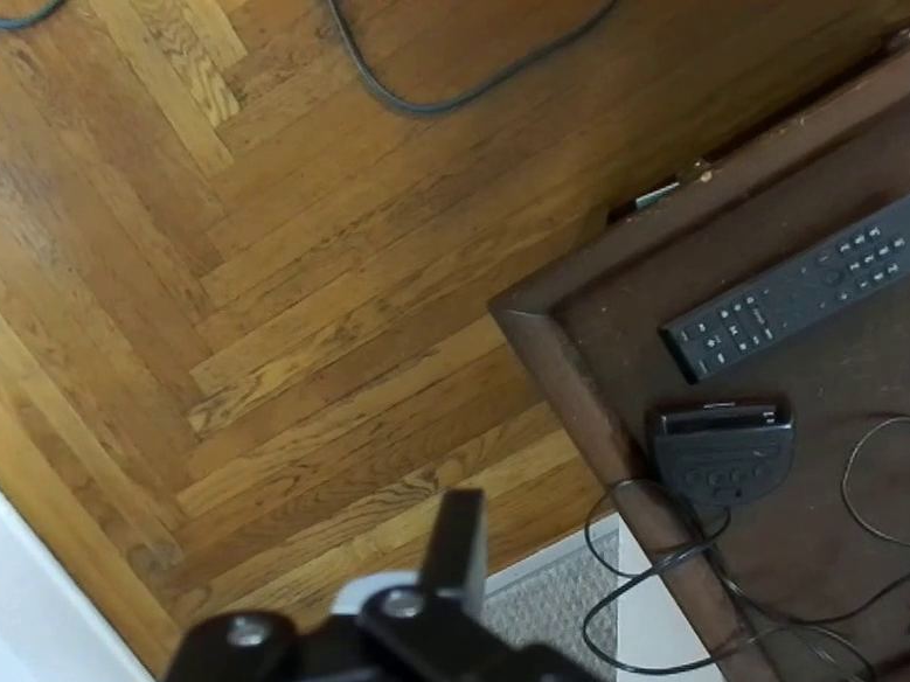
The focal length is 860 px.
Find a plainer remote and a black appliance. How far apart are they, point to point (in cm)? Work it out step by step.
Plainer remote: pixel (803, 287), depth ≈ 53.9 cm
Black appliance: pixel (726, 453), depth ≈ 56.4 cm
Gap across the image ≈ 11.4 cm
Depth gap = 56.4 - 53.9 = 2.5 cm
Straight-line distance = sqrt(gap across the image^2 + depth gap^2) = sqrt(11.4^2 + 2.5^2) = 11.7 cm
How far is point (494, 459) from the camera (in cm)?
136.2
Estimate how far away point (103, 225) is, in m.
1.284
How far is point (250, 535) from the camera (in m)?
1.449
